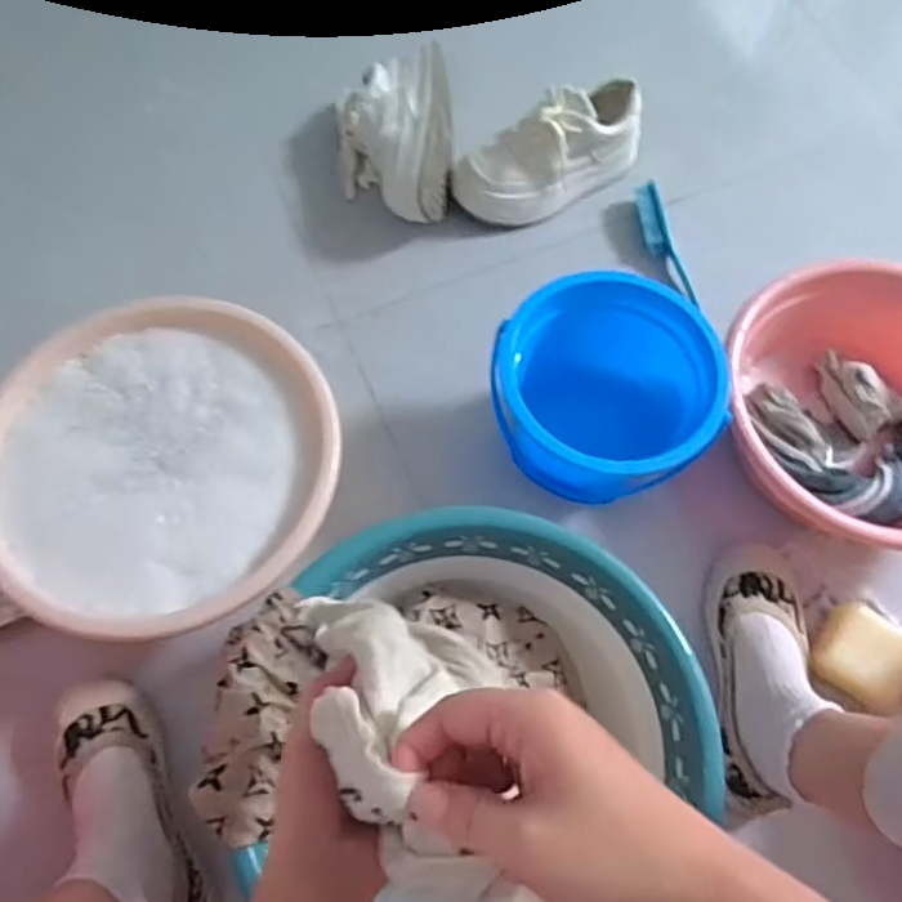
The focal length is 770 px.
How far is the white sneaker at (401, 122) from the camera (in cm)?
91.1
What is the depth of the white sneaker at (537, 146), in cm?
89.5
